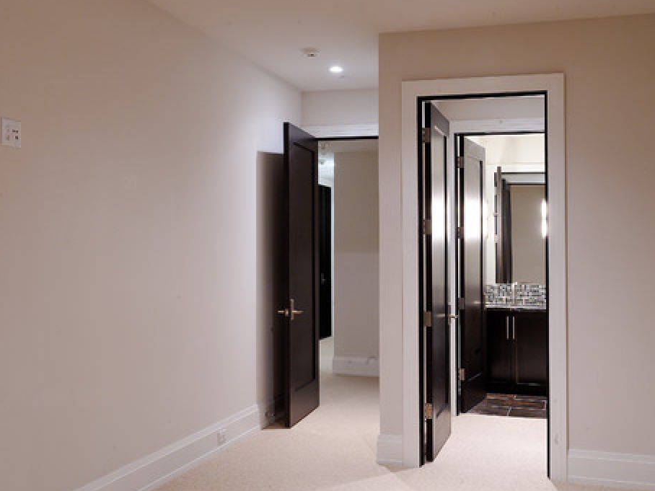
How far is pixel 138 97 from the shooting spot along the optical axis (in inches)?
145

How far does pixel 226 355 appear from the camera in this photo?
4598 millimetres

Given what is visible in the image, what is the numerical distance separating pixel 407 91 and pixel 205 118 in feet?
4.26

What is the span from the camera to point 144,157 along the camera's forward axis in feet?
12.3

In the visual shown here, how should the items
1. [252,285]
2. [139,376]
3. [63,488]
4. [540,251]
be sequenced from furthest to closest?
[540,251] > [252,285] > [139,376] > [63,488]

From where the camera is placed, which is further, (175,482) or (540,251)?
(540,251)

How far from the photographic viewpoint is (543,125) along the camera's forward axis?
16.4ft

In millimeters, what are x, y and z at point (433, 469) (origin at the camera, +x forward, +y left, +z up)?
(4054, -638, -1355)

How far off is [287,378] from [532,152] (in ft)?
11.0

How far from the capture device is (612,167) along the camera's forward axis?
3865mm

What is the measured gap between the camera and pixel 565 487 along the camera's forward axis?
3.75 meters

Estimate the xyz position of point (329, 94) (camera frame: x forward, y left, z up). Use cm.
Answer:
(585, -2, 129)

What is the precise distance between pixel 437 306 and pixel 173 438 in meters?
1.82

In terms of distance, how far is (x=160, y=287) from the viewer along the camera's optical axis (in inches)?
152

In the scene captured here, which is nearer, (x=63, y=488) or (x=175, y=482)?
(x=63, y=488)

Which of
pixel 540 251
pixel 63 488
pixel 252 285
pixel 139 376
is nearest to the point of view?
pixel 63 488

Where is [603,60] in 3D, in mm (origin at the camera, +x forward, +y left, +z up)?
(3894, -1580, 1061)

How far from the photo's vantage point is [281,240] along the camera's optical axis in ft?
18.0

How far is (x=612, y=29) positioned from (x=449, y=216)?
173 cm

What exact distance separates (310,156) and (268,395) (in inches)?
77.6

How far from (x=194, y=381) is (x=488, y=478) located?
6.10 feet

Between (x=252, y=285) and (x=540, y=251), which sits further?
(x=540, y=251)

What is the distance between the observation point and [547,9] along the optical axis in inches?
148
